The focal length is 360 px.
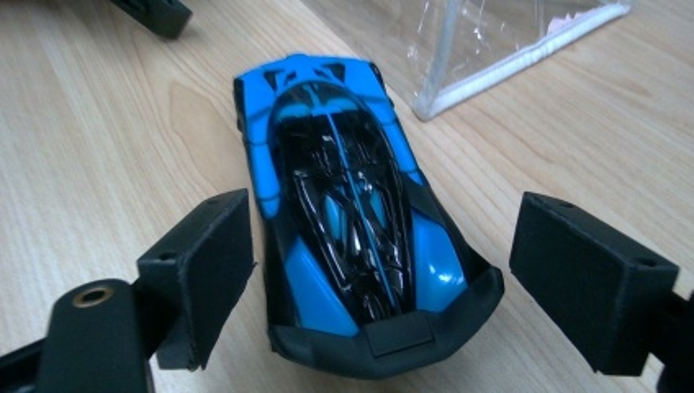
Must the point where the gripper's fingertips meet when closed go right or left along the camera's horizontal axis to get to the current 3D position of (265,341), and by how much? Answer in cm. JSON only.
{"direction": "left", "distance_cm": 3.6}

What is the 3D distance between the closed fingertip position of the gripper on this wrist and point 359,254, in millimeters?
13

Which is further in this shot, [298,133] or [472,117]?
[472,117]

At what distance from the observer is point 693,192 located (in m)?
0.17

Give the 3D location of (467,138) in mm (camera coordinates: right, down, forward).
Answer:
(61, -29, 180)

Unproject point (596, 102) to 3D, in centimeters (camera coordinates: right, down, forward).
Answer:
(14.3, -5.4, 20.2)

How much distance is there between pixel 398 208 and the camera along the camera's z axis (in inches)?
4.79

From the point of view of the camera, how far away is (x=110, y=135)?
16.5 cm

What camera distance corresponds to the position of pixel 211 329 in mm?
74

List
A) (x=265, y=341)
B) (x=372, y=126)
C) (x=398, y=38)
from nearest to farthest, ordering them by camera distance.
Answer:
(x=265, y=341) → (x=372, y=126) → (x=398, y=38)

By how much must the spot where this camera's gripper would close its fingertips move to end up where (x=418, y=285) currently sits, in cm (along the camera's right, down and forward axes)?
(1.3, 2.1, -0.4)

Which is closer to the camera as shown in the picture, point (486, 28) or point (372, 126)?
point (372, 126)

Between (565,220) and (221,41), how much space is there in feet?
0.66

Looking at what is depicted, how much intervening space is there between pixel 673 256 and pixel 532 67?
4.92 inches

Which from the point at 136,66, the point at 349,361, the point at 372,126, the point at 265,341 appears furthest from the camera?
the point at 136,66

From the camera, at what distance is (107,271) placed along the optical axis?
0.13 m

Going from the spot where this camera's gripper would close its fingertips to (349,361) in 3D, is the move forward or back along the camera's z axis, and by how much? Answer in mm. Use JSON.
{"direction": "back", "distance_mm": 20}

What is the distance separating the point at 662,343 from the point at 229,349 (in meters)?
0.11

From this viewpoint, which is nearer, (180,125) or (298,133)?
(298,133)

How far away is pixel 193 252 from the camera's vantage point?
6.7cm

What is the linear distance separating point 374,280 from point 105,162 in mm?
131

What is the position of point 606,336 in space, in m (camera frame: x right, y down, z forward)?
(0.050, 0.027, 0.068)

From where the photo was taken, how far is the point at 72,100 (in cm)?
17.5

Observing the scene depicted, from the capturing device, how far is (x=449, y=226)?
11.8 cm

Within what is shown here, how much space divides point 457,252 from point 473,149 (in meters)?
0.08

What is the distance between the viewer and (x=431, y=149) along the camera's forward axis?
174mm

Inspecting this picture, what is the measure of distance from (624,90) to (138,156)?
0.27m
